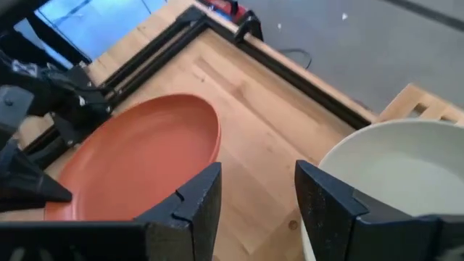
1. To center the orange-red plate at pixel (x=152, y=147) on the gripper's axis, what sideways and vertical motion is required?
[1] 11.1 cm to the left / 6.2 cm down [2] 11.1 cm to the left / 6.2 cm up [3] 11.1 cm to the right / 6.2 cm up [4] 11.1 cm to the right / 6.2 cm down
[1]
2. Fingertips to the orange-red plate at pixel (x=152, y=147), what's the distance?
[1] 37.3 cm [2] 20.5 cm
[2]
